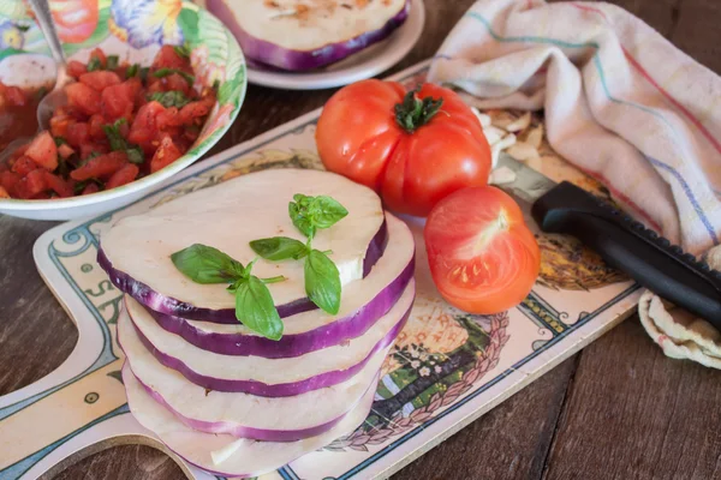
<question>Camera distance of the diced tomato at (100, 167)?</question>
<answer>Approximately 0.537 m.</answer>
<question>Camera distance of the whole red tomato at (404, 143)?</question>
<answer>Approximately 0.529 m.</answer>
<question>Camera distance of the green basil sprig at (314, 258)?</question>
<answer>Approximately 0.450 m.</answer>
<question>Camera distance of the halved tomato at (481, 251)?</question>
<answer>Approximately 0.490 m.</answer>
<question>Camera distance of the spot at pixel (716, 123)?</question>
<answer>Approximately 0.582 m.</answer>
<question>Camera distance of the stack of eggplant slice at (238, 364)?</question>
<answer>Approximately 0.449 m.</answer>
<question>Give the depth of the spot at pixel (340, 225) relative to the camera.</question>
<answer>Approximately 0.488 m.</answer>
